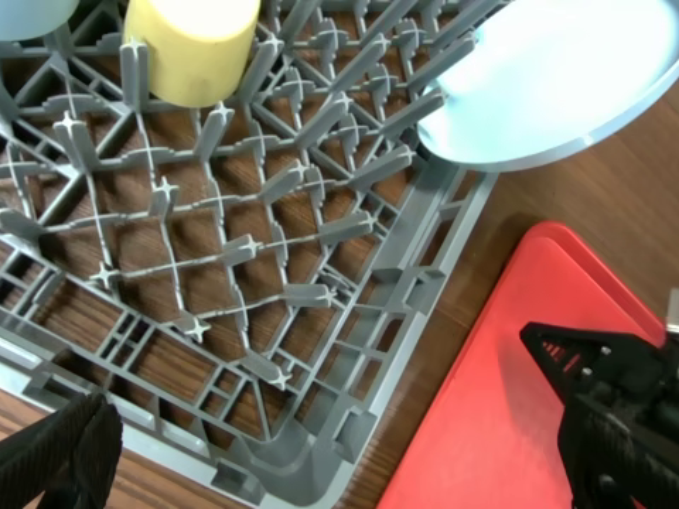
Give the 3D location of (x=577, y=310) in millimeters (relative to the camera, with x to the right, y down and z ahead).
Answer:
(244, 57, 466)

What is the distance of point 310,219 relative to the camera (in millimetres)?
358

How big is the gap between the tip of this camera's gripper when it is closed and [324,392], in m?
0.246

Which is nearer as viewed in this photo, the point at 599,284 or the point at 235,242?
the point at 235,242

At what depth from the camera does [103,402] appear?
3.53 inches

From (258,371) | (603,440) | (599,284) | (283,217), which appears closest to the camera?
(603,440)

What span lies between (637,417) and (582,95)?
0.196m

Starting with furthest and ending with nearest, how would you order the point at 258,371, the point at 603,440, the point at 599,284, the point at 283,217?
the point at 599,284 > the point at 283,217 > the point at 258,371 > the point at 603,440

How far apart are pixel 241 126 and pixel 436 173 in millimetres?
154

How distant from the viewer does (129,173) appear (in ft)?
1.025

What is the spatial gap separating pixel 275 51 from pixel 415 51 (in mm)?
164

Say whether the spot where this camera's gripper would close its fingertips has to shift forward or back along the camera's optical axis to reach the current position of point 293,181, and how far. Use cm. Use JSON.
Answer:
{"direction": "forward", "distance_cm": 18.7}

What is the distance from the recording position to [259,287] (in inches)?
13.37

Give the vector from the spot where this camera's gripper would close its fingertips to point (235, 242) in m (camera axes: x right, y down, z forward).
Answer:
(-0.064, -0.041, 0.189)

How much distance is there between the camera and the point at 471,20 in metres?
0.368

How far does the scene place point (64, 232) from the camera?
294 mm

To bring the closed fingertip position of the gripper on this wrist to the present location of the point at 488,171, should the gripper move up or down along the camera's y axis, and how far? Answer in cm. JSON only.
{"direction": "up", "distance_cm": 8.6}

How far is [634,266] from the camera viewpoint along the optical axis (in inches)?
20.04

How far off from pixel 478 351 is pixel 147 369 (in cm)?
27.8

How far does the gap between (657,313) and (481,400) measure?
26.4 cm

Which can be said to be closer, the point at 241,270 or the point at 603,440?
the point at 603,440

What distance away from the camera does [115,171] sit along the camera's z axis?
0.309 m

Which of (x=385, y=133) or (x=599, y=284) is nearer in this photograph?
(x=385, y=133)

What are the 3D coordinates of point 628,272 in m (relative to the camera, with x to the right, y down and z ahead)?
(0.321, 0.020, 0.505)

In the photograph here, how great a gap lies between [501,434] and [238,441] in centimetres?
24.5

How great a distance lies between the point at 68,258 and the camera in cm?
29.4

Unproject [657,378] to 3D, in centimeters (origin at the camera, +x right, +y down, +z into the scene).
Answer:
(19.3, 7.5, 27.5)
